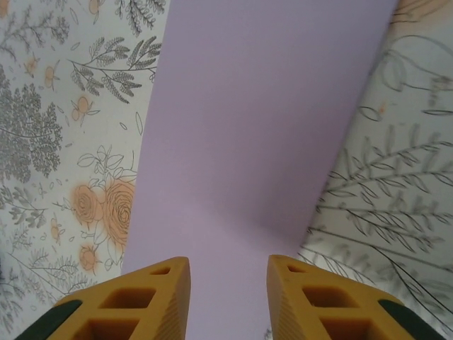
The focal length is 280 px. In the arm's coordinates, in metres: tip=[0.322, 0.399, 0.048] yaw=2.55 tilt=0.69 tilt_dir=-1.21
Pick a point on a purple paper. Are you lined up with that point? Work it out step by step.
Purple paper: pixel (260, 81)
Where the gripper would land if lowered vertically: (269, 244)
Gap right in the picture ≈ -0.004 m
Gap up in the picture ≈ 0.068 m
Picture right, in the arm's axes = (cos(yaw), sin(yaw)) = (cos(2.55), sin(2.55)) = (-0.830, 0.558)
Picture up, in the arm's axes = (-sin(yaw), cos(yaw)) = (-0.558, -0.830)
Move = gap right × picture right + gap up × picture up = -0.004 × (-0.830, 0.558) + 0.068 × (-0.558, -0.830) = (-0.035, -0.059) m
Target = tip + move = (0.322, 0.399) + (-0.035, -0.059) = (0.287, 0.340) m
Distance to move = √((-0.035)² + (-0.059)²) = 0.069 m
Lined up (within 0.02 m)? 0.069 ≥ 0.02, so no
